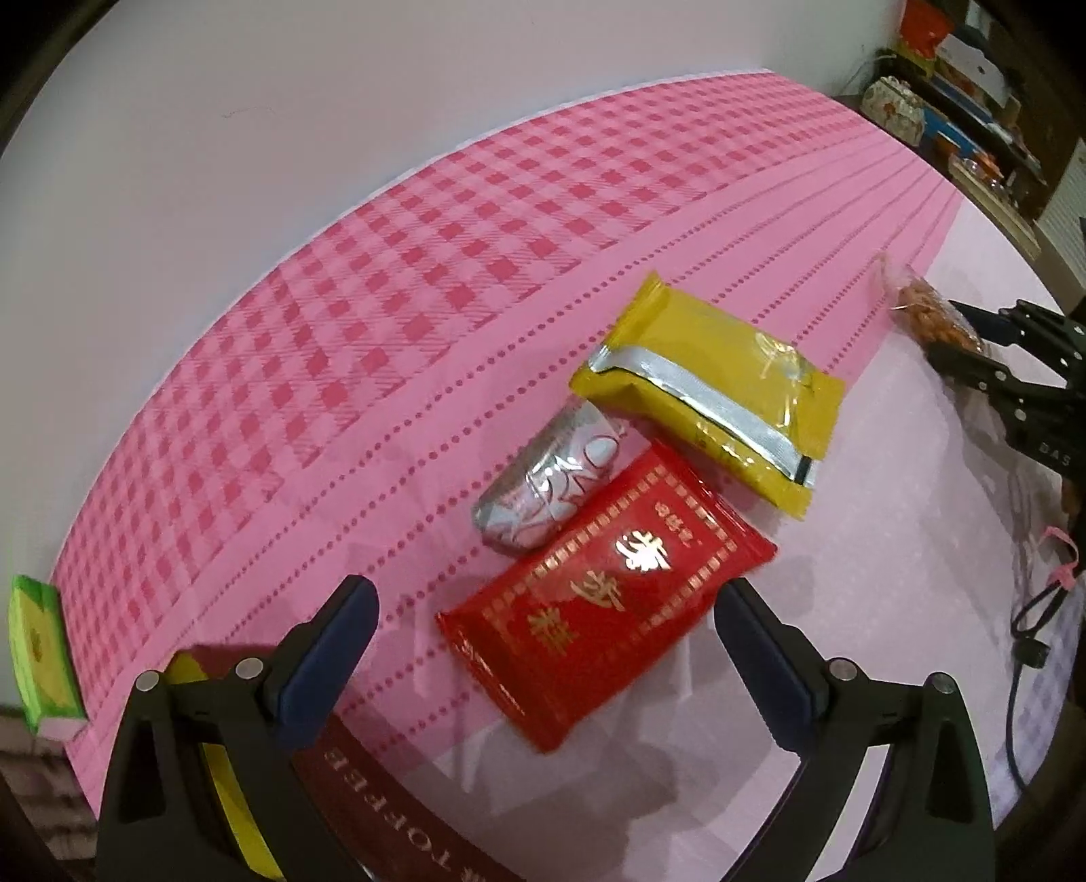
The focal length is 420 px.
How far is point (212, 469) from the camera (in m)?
0.172
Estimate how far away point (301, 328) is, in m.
0.194
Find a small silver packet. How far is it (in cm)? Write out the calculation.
Pixel: (550, 482)
Endpoints: (519, 451), (578, 508)
Size in pixels = √((578 − 519)² + (508 − 451)²) = 82 px
Actual size ≈ 2.4 cm
Depth = focal length × actual size ÷ size in pixels = 420 × 2.4 ÷ 82 = 12.3 cm
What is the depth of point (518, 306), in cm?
18.0
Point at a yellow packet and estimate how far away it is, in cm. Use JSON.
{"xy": [713, 408], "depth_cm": 13.3}
